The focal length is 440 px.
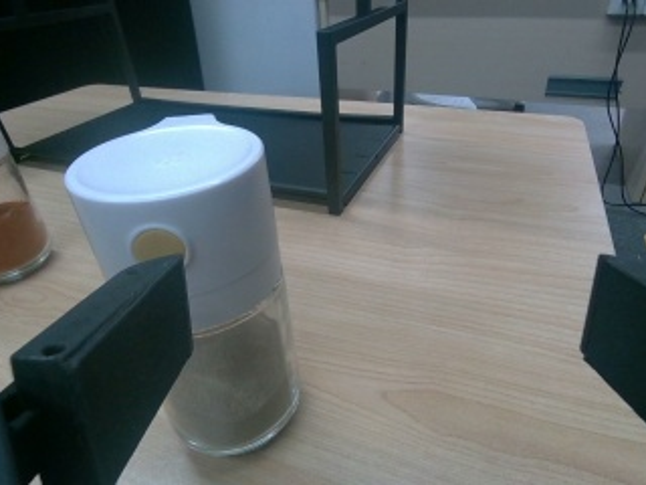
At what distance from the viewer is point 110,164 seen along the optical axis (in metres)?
0.150

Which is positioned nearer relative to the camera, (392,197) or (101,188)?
(101,188)

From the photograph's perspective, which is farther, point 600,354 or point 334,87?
point 334,87

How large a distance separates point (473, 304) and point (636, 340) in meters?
0.222

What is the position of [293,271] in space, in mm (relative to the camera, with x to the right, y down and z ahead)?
(-21, 22, 332)

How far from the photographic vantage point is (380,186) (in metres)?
0.441

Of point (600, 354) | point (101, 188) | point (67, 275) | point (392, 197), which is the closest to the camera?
point (600, 354)

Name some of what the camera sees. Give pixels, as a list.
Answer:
- grey-brown jar [192,283]

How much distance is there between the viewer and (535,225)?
36.7 centimetres

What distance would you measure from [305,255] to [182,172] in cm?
21.0

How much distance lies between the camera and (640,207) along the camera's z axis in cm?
153.6

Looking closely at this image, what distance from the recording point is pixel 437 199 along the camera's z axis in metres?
0.413

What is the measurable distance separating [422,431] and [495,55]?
160.5 cm

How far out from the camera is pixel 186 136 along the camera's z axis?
166 mm

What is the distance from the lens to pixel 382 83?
5.656 feet

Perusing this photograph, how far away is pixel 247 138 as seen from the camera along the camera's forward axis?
0.160 meters

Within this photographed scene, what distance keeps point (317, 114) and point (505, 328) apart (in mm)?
411

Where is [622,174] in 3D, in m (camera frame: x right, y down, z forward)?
(1.161, -0.262, 1.630)
